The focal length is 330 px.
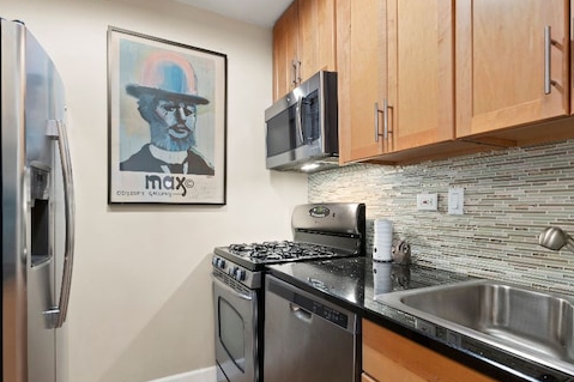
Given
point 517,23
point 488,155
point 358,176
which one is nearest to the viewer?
point 517,23

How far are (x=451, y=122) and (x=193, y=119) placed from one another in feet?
5.53

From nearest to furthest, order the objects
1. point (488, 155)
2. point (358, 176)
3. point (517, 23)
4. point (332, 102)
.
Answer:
point (517, 23), point (488, 155), point (332, 102), point (358, 176)

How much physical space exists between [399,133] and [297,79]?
101cm

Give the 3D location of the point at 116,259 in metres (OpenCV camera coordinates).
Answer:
(-1.03, 0.42, 2.07)

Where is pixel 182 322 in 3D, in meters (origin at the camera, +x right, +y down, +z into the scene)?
(-0.69, 0.88, 2.23)

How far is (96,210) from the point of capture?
2038 mm

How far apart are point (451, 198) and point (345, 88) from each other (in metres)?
0.72

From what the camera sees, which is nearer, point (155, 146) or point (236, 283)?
point (236, 283)

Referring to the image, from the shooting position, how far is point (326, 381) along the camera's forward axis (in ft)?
3.70

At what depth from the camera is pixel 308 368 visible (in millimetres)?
1217

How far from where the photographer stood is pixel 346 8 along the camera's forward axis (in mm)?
1648

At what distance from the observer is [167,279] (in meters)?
2.19

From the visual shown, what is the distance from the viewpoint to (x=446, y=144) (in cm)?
121

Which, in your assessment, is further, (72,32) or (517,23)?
(72,32)

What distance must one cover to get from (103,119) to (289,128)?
1.11 metres

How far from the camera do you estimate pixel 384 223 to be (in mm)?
1652

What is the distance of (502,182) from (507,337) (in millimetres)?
572

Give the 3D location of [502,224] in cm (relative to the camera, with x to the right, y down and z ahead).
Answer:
(85, 13, 126)

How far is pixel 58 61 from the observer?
1.97 meters

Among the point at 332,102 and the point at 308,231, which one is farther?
the point at 308,231

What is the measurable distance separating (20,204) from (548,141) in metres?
1.78

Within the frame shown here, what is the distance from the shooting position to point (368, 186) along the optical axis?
1.98 meters
